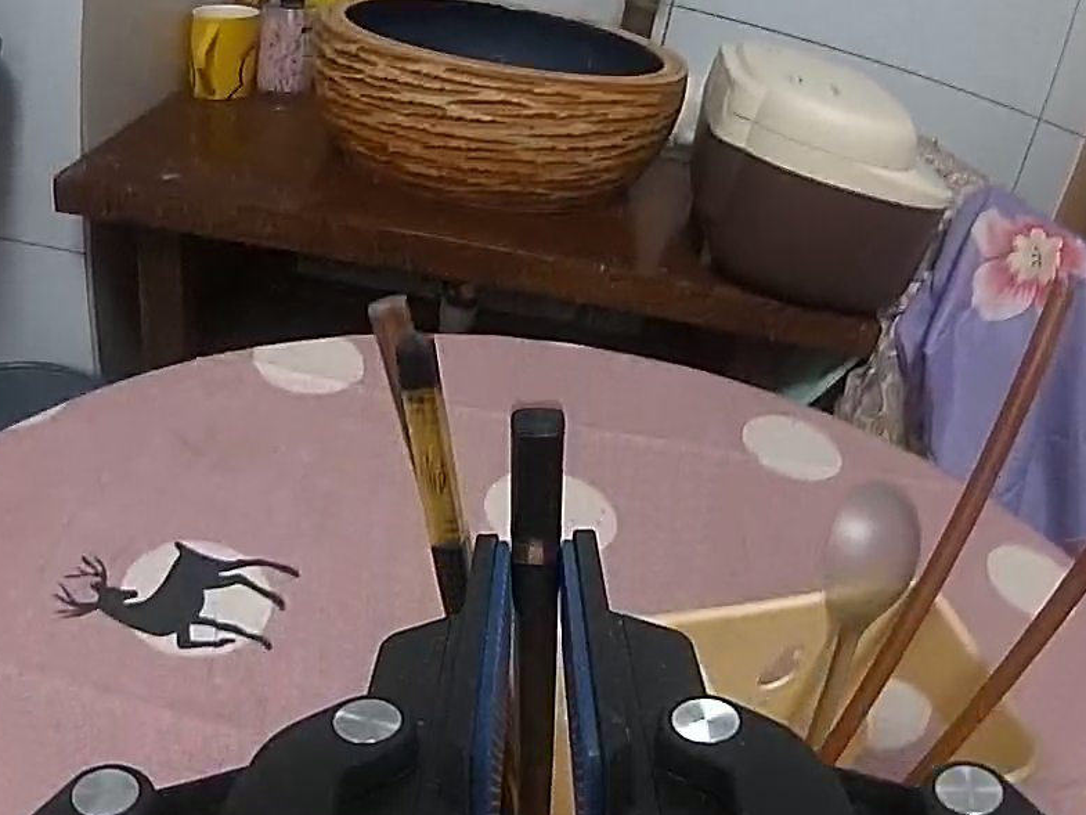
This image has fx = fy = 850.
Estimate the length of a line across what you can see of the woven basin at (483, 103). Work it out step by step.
Physical span ≈ 34.4 cm
Edges: (315, 75), (667, 134)
Apparent span = √((667 − 315)² + (134 − 75)²) = 357 px
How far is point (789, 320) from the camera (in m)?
0.757
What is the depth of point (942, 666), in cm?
21.1
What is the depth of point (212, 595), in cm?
36.1
